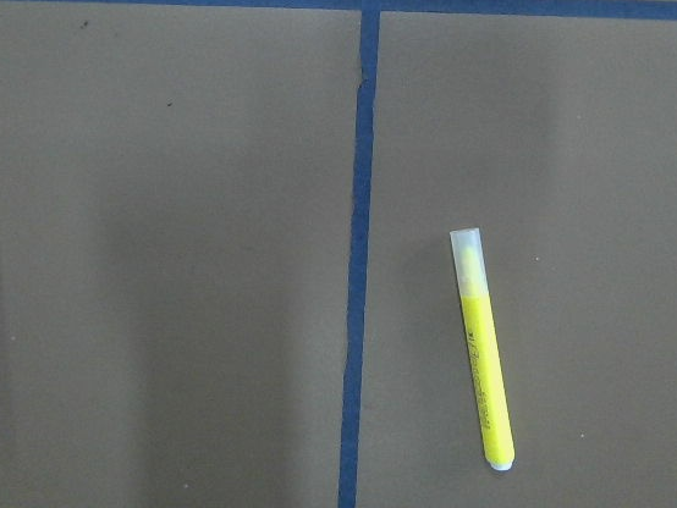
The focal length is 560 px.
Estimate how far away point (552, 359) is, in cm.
31.7
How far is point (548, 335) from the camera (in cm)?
31.6
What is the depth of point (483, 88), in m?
0.31
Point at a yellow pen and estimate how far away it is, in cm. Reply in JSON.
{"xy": [466, 239], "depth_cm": 31.1}
